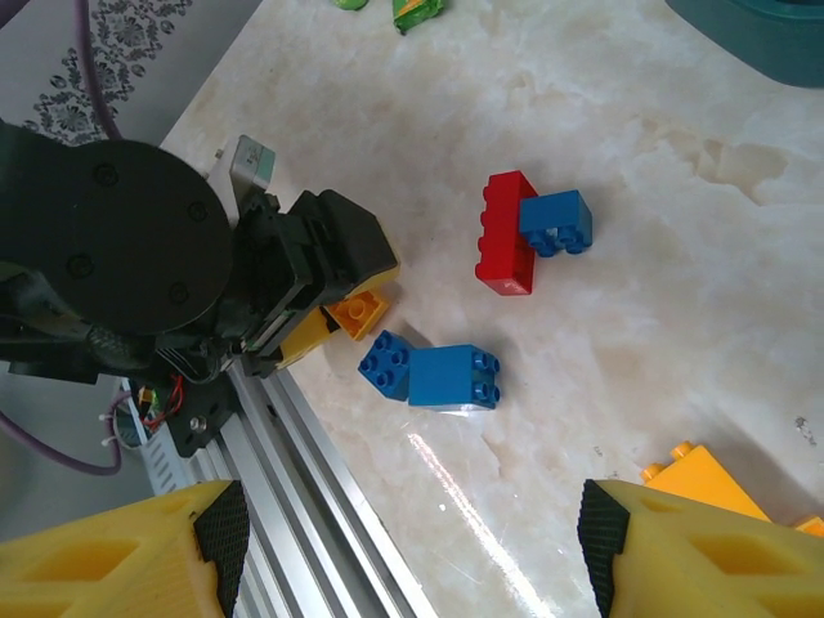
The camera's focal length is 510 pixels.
Zoomed in at the top of this image and scrolling down, which of the red lego at (x=505, y=269) or the small blue four-stud lego at (x=384, y=366) comes into view first? Answer: The red lego.
If someone pokes the left side of the small blue four-stud lego at (x=384, y=366) from the camera's perspective, does it slide farther or closer with respect to the blue brick at (x=556, y=222)? Answer: Closer.
An arm moving in from the image's left side grabs the first object it reaches horizontally. Which is it, the small blue four-stud lego at (x=384, y=366) or the blue brick at (x=556, y=222)? Answer: The small blue four-stud lego.
If you read the image row by row starting at the top edge, which of the red lego at (x=505, y=269) or the small blue four-stud lego at (x=384, y=366) comes up first? Answer: The red lego.
